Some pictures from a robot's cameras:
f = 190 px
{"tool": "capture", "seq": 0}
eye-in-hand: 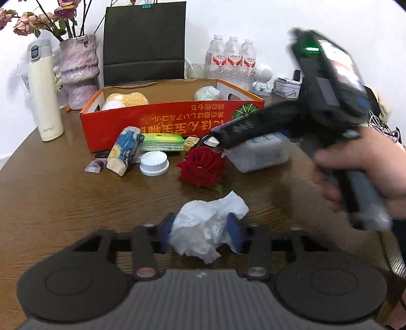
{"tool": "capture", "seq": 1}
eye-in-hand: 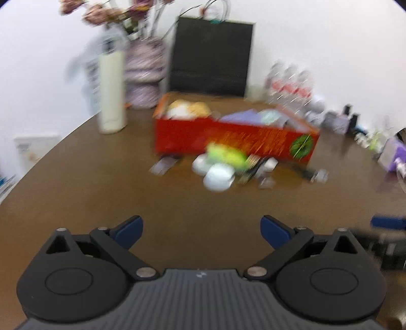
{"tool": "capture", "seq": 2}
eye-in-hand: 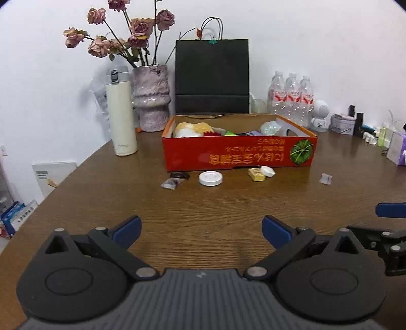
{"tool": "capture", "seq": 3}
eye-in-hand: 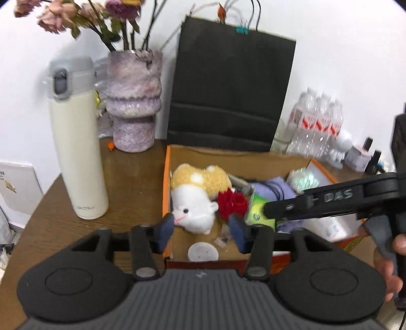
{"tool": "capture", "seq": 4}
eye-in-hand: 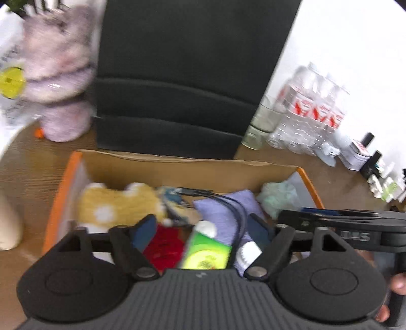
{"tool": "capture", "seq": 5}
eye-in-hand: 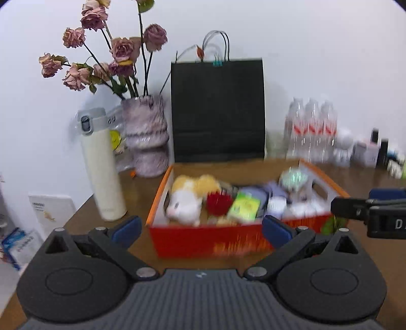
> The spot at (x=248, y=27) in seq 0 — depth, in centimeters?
Its depth is about 57.8 cm.
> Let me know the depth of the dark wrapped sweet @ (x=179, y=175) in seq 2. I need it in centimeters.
Around 35.4 cm.
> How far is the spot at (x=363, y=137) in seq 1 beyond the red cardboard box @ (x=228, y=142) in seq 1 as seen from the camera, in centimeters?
by 27.6 cm
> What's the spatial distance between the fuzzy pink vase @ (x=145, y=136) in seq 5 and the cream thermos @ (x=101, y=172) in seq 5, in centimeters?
Roughly 20.6 cm in a straight line.
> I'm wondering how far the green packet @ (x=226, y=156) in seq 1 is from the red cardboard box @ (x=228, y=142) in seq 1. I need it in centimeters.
roughly 4.3 cm
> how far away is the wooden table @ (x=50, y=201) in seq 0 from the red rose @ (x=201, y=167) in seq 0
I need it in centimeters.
roughly 20.7 cm
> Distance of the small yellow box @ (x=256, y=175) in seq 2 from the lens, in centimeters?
33.3 cm from the camera.
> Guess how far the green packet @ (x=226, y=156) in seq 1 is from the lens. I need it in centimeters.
The camera is 29.4 cm from the green packet @ (x=226, y=156) in seq 1.
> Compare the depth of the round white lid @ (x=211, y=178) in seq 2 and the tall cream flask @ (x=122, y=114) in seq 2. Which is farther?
The more distant is the tall cream flask.
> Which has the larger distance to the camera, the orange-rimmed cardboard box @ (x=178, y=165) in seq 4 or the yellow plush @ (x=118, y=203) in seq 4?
I'd go with the orange-rimmed cardboard box.
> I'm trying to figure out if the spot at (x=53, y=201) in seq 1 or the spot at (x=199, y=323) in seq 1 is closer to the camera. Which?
Closer: the spot at (x=199, y=323) in seq 1
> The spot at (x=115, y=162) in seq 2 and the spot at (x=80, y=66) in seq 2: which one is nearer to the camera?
Closer: the spot at (x=115, y=162) in seq 2
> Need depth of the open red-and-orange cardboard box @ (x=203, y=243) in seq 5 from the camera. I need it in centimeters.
About 24.6 cm.
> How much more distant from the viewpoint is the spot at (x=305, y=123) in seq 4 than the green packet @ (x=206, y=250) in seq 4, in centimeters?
Something like 19.2 cm.
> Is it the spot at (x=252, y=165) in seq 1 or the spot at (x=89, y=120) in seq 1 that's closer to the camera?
The nearer one is the spot at (x=252, y=165) in seq 1.
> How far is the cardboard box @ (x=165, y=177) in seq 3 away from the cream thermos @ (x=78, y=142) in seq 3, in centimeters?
About 12.5 cm apart.
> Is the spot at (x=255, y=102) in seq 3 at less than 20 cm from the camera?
no
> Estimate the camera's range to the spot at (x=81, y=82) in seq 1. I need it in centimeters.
60.7 cm from the camera.
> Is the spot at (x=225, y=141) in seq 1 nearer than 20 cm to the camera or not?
no
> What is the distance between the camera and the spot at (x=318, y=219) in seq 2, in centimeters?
It's roughly 23.1 cm from the lens.
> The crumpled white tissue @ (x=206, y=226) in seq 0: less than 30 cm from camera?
yes
